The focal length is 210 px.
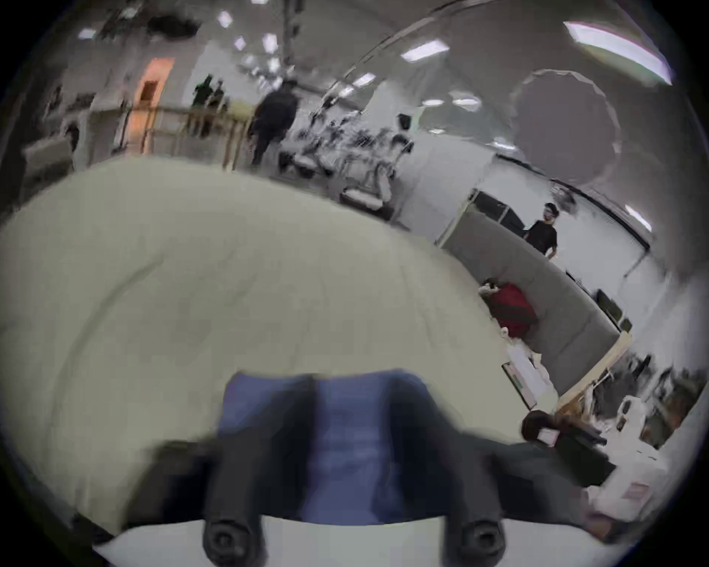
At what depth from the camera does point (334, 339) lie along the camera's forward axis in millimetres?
313

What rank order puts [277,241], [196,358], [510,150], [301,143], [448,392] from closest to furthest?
[196,358] < [448,392] < [277,241] < [301,143] < [510,150]

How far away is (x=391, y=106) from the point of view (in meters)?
4.260

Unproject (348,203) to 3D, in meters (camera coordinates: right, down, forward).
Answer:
(-0.066, -0.946, 2.380)

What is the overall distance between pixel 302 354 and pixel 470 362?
391mm

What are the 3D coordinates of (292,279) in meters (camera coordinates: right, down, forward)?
(-0.116, -0.008, 0.382)

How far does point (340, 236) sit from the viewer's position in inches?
26.53

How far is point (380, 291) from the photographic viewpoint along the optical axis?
19.69 inches

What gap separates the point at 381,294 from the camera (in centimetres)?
49.2

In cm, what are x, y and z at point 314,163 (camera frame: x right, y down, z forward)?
(-69.0, -206.4, 322.1)

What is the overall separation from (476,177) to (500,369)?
2674mm

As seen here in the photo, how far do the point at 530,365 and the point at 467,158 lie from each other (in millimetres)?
2829

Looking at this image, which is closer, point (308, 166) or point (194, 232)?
point (194, 232)

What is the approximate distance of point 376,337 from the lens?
1.188ft

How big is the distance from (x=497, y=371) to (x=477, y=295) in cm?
48.1

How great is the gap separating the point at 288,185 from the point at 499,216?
3770 mm

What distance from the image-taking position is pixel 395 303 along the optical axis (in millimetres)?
485

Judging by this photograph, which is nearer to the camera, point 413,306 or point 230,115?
point 413,306

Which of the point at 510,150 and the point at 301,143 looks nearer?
the point at 301,143

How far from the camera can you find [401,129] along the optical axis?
6.764 feet

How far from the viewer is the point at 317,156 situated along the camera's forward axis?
412.9 cm

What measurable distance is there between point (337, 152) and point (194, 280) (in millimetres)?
4863

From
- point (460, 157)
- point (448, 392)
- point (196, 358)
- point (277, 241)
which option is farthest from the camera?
point (460, 157)
